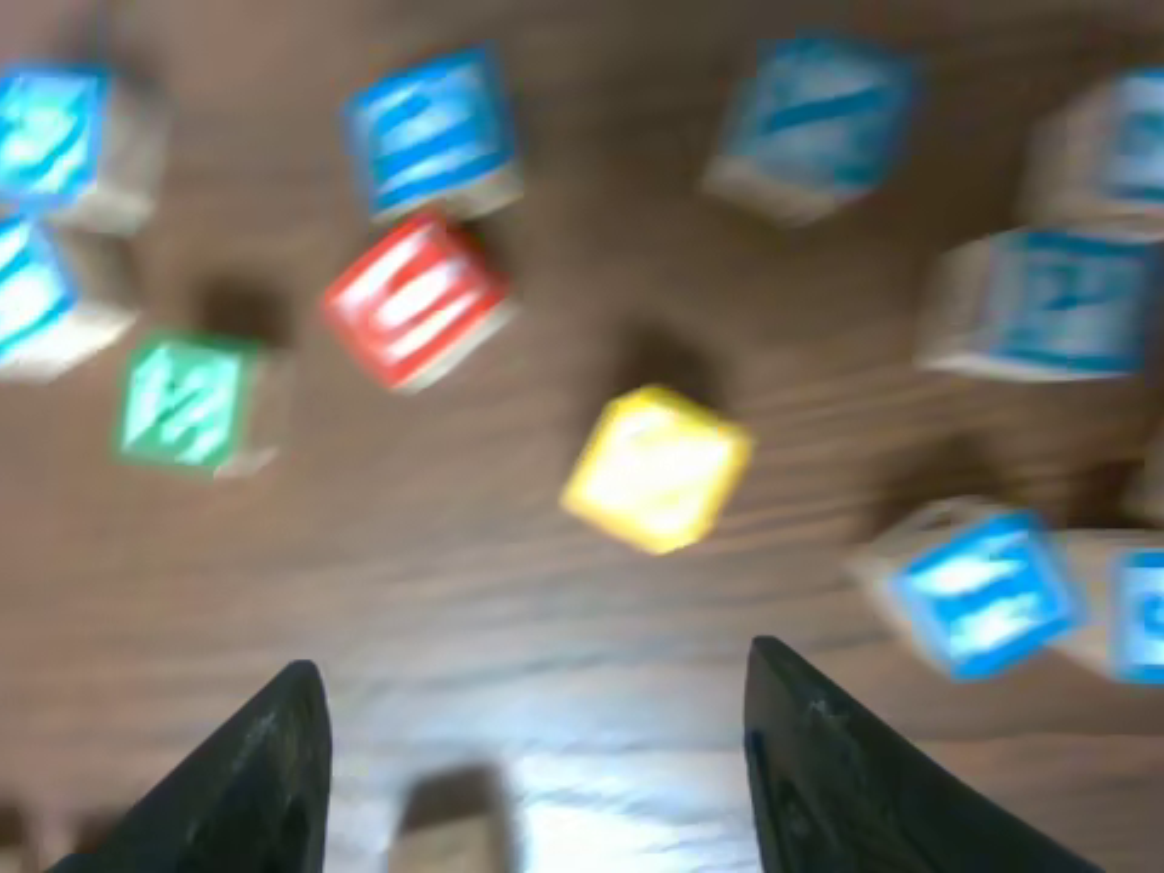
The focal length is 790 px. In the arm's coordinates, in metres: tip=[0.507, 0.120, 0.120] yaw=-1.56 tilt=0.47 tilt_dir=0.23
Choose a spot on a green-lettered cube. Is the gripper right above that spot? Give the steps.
Green-lettered cube: at (202, 413)
Spot straight below the gripper: (566, 571)
Error right in the picture ≈ -0.090 m
Error up in the picture ≈ 0.042 m
Picture right, in the arm's axes = (cos(yaw), sin(yaw)) = (cos(-1.56), sin(-1.56)) = (0.011, -1.000)
Picture up, in the arm's axes = (-sin(yaw), cos(yaw)) = (1.000, 0.011)
Move = error right · picture right + error up · picture up = -0.090 · (0.011, -1.000) + 0.042 · (1.000, 0.011) = (0.041, 0.090) m
Goal = tip + move = (0.507, 0.120) + (0.041, 0.090) = (0.548, 0.210) m
Distance to move = √(0.041² + 0.090²) = 0.099 m
Lined up (within 0.02 m)? 0.099 ≥ 0.02, so no
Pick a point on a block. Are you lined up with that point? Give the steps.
Block: at (823, 107)
Spot straight below the gripper: (566, 571)
Error right in the picture ≈ 0.060 m
Error up in the picture ≈ 0.111 m
Picture right, in the arm's axes = (cos(yaw), sin(yaw)) = (cos(-1.56), sin(-1.56)) = (0.011, -1.000)
Picture up, in the arm's axes = (-sin(yaw), cos(yaw)) = (1.000, 0.011)
Move = error right · picture right + error up · picture up = 0.060 · (0.011, -1.000) + 0.111 · (1.000, 0.011) = (0.112, -0.059) m
Goal = tip + move = (0.507, 0.120) + (0.112, -0.059) = (0.619, 0.061) m
Distance to move = √(0.112² + (-0.059)²) = 0.127 m
Lined up (within 0.02 m)? 0.127 ≥ 0.02, so no
